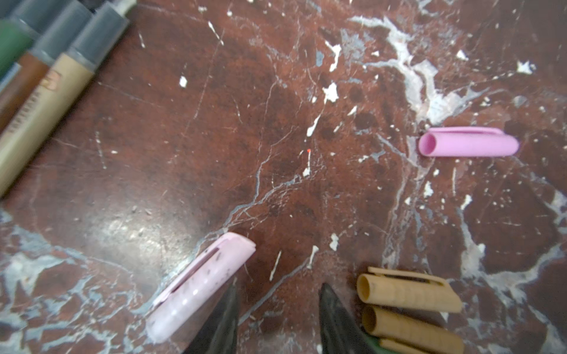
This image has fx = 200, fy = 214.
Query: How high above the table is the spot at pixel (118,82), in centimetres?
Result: 0.0cm
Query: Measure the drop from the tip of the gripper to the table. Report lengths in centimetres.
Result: 1.5cm
